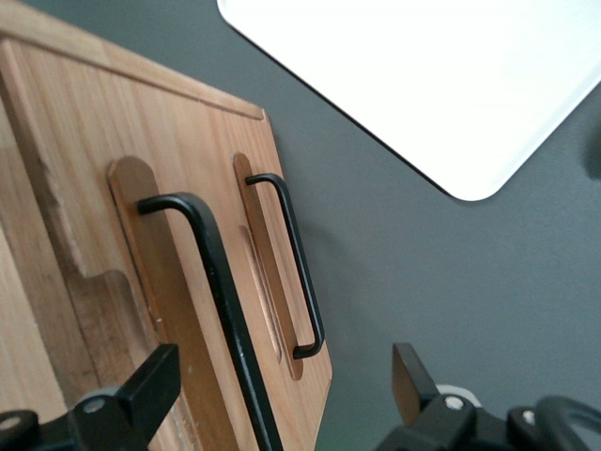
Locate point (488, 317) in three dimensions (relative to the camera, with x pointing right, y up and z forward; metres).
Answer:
(0.210, -0.105, 0.412)

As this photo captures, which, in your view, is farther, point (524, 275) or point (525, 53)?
point (524, 275)

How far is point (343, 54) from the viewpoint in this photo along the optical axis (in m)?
0.391

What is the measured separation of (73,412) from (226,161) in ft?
0.709

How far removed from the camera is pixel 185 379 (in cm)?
17.3

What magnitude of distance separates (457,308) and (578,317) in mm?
124

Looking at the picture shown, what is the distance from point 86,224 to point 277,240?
224 mm

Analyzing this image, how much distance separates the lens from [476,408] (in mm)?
95

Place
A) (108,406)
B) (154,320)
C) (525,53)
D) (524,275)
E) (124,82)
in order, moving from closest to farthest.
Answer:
1. (108,406)
2. (154,320)
3. (124,82)
4. (525,53)
5. (524,275)

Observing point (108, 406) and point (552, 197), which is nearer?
point (108, 406)

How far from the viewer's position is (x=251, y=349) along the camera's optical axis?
0.585ft

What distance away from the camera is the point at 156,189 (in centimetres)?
18.5

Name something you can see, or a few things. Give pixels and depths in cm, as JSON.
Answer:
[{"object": "cabinet", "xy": [142, 283], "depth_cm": 16.3}]

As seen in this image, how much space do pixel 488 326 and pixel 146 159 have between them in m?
0.400

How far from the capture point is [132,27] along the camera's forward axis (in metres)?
0.442

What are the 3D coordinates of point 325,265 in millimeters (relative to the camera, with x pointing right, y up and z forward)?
(25, -49, 445)

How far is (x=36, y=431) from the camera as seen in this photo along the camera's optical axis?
93 mm

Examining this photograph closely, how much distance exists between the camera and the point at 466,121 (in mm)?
376
